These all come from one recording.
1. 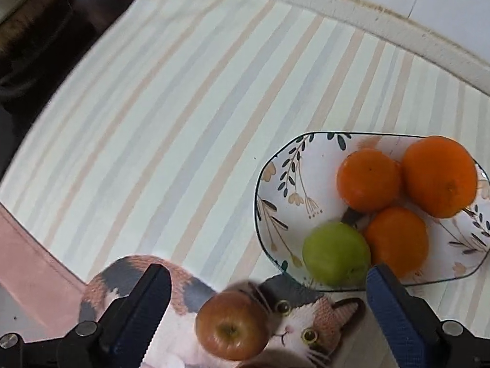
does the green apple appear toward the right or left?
right
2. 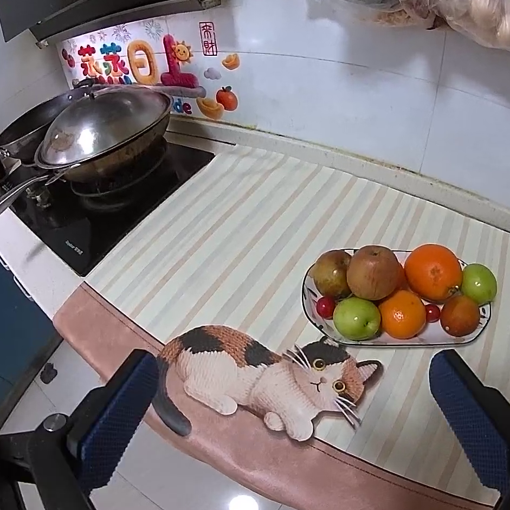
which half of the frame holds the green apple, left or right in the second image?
right
